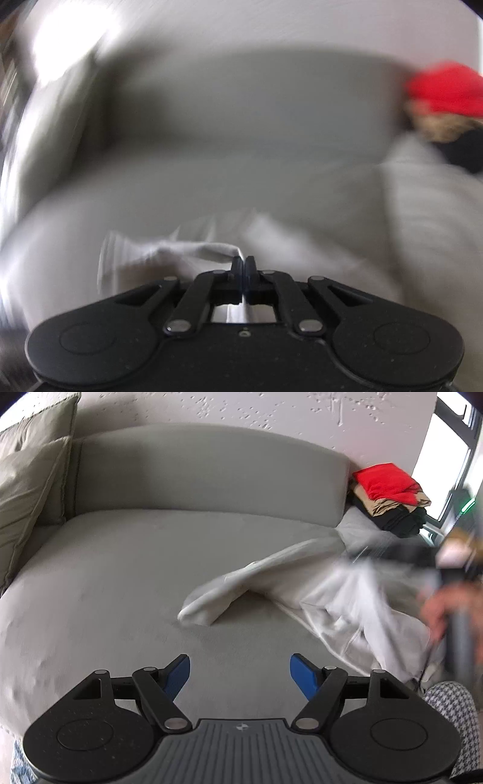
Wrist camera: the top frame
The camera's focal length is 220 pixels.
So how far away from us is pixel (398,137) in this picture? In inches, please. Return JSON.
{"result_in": 15.0}

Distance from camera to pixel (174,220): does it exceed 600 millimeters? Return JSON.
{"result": false}

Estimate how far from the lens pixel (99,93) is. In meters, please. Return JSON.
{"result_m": 0.564}

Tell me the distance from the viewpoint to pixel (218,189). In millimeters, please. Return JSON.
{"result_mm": 385}

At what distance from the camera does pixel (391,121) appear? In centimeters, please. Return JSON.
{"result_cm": 37.3}

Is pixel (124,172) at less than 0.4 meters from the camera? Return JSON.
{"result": false}

